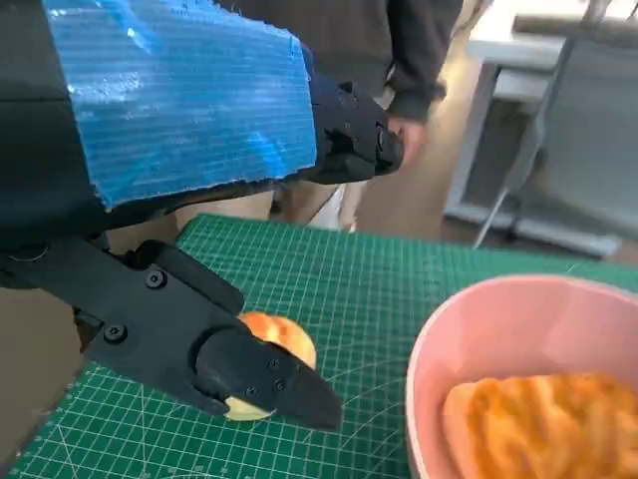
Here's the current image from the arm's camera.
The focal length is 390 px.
[INFO] range to the surface at (444, 213): 152.6 cm.
[INFO] camera-to-surface at (84, 455) distance: 24.1 cm.
[INFO] distant one of the surface at (603, 70), the surface at (406, 318): The surface at (603, 70).
